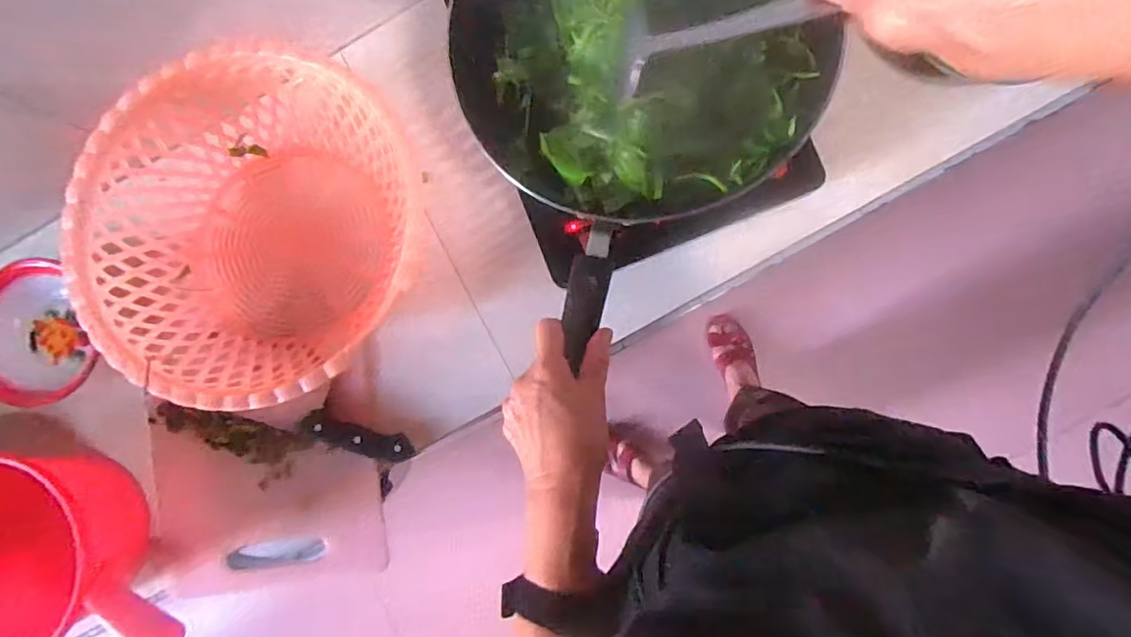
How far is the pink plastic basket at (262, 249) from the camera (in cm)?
58.8
